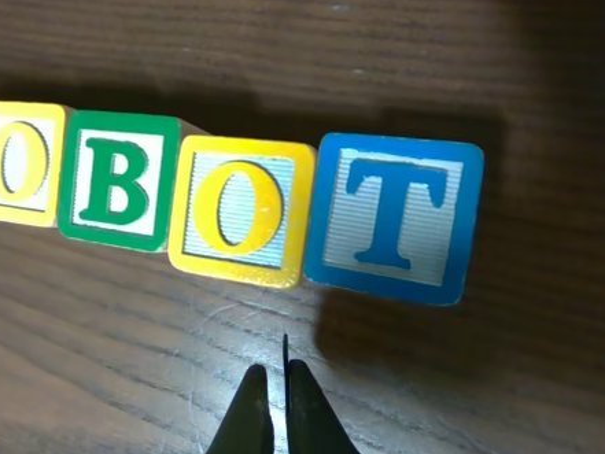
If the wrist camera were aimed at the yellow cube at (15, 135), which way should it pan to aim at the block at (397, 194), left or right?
Right
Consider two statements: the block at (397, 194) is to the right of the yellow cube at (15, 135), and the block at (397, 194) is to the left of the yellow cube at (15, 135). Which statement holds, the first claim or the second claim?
The first claim
